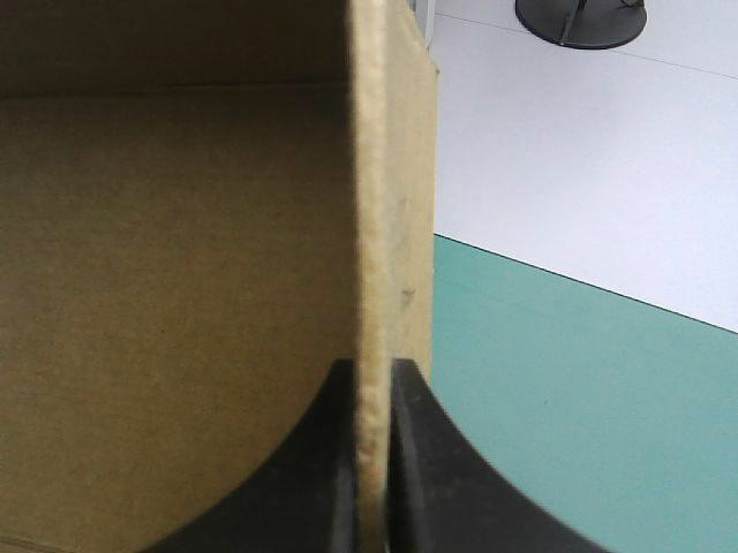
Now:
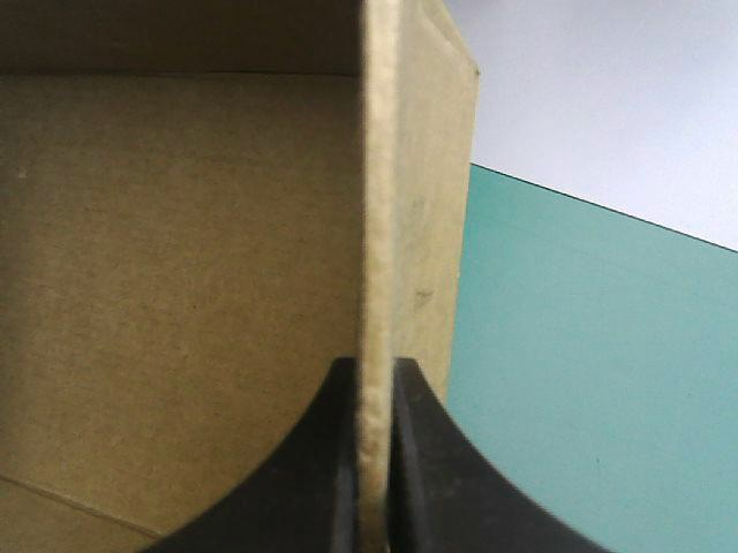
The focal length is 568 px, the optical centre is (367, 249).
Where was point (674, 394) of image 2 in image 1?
[528, 399]
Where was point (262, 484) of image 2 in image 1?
on the gripper
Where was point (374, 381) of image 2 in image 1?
moved
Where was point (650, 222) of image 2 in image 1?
[509, 258]
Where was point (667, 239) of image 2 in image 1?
[522, 271]
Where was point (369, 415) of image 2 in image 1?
moved
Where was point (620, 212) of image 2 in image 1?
[485, 250]
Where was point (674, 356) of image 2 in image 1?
[528, 368]
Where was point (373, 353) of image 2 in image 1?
moved
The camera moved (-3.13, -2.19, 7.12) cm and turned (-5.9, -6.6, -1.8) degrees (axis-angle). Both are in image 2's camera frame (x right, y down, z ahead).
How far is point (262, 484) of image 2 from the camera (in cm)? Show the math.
Match in image 1: it moves with the camera, so can't triangulate
Depth by eye ≈ 7.4 cm
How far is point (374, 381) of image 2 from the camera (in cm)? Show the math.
Match in image 1: it moved, so can't triangulate
Depth by eye ≈ 9.7 cm
